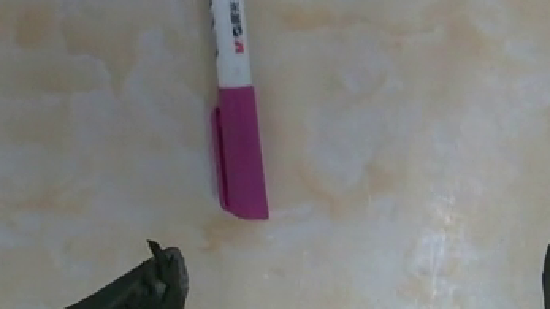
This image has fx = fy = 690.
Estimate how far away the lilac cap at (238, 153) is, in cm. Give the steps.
True size ~ 4.0 cm
Edge pixels: (231, 89), (245, 217)
Size in the image = sqrt((245 - 231)**2 + (217 - 89)**2) = 129 px
Distance from the camera = focal length * true size / size in the image = 690 * 4.0 / 129 = 21.4 cm
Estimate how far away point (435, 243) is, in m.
0.244
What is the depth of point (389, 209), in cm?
23.6
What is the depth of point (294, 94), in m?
0.220
